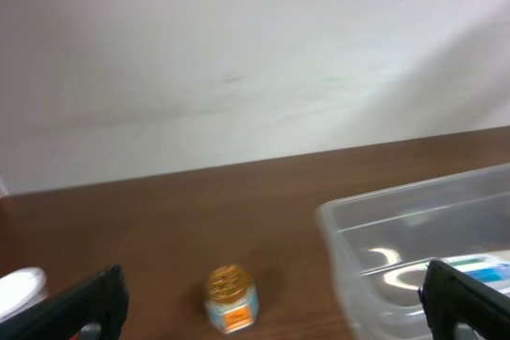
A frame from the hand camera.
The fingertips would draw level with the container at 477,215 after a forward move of 0.20 m.
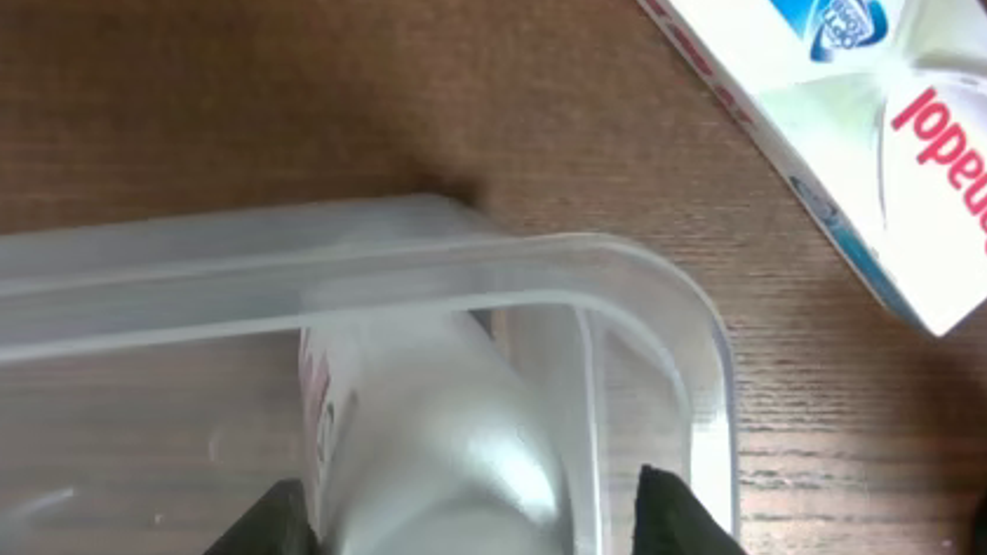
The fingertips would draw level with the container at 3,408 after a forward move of 0.08 m.
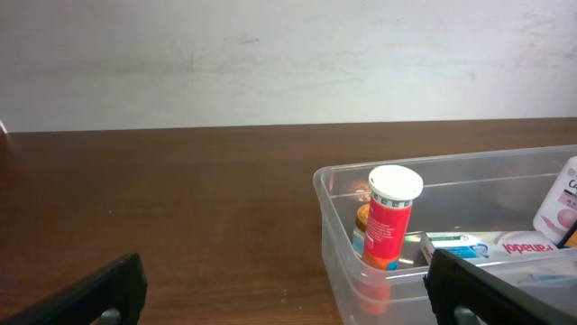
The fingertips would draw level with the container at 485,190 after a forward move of 0.21 m.
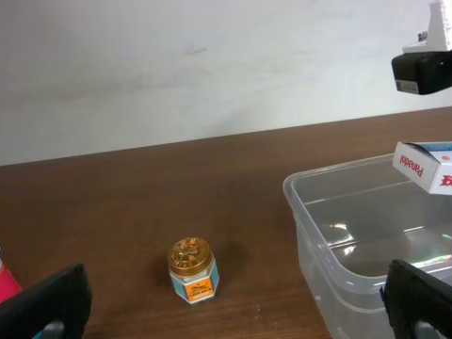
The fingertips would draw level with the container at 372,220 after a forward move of 0.20 m.
